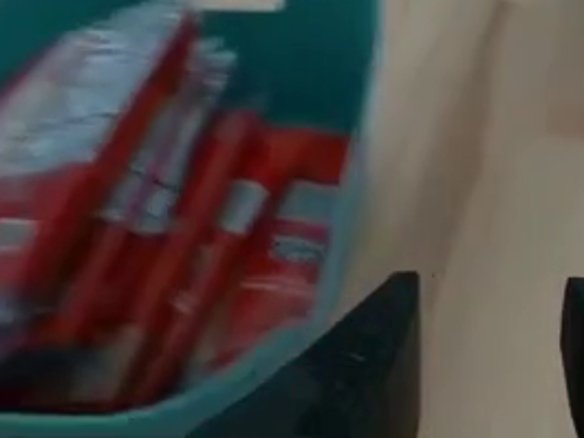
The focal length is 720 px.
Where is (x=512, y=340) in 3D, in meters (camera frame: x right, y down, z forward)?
(0.103, 0.057, 0.323)

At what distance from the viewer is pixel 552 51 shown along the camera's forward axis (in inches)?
18.54

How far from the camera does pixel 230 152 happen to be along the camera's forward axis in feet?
1.101

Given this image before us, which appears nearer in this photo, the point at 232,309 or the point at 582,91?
the point at 232,309

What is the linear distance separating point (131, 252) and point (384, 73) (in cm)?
25.3

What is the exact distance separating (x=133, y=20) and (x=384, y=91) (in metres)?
0.190

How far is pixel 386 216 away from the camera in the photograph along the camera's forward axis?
390 millimetres

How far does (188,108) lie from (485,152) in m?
0.178

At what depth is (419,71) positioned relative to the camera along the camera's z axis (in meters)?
0.476

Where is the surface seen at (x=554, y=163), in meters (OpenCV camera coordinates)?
(0.153, -0.032, 0.397)

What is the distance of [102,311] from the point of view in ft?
0.887

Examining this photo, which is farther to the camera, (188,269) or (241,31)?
(241,31)

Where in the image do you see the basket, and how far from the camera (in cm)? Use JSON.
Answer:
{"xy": [305, 7], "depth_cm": 39.3}

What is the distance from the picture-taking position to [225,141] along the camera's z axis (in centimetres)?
34.0

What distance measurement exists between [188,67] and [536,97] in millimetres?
231

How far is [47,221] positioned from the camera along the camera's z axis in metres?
0.245

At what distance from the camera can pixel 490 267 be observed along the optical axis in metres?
0.354

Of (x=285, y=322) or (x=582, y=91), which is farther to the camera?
(x=582, y=91)
